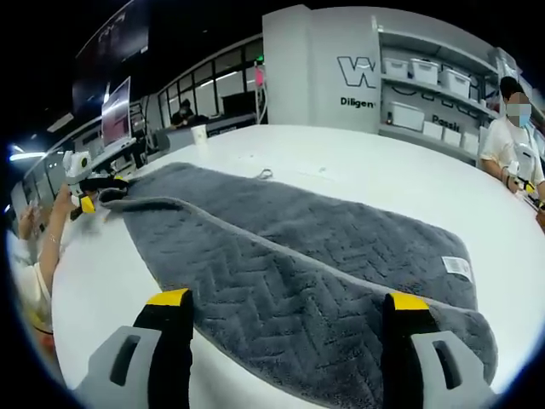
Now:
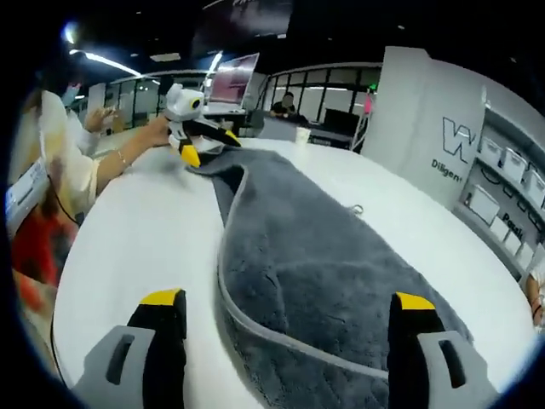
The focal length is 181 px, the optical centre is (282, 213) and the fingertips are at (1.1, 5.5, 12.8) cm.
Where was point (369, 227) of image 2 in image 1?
[280, 185]
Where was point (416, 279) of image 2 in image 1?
[358, 212]
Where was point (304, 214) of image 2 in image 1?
[213, 205]
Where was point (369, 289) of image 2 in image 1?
[299, 248]
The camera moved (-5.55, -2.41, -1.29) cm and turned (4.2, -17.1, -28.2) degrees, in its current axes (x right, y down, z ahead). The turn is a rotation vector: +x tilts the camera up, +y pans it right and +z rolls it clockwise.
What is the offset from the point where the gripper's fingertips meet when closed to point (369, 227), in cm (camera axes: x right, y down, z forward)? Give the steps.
In image 1: (280, 185)
Lens distortion: too large to triangulate
Depth ≈ 30.0 cm
Right of the camera ≈ 15.7 cm
Down from the camera ≈ 2.5 cm
From the fingertips = (right, down, depth) − fingertips = (15.7, 2.5, 30.0) − (1.1, 5.5, 12.8) = (14.6, -3.0, 17.2) cm
If I closed now, would that point be between the fingertips? no
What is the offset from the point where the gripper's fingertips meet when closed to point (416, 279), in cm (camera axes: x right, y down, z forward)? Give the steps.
In image 1: (358, 212)
Lens distortion: too large to triangulate
Depth ≈ 19.9 cm
Right of the camera ≈ 19.9 cm
Down from the camera ≈ 9.9 cm
From the fingertips = (right, down, depth) − fingertips = (19.9, 9.9, 19.9) − (1.1, 5.5, 12.8) = (18.8, 4.4, 7.1) cm
If I closed now, would that point be between the fingertips? no
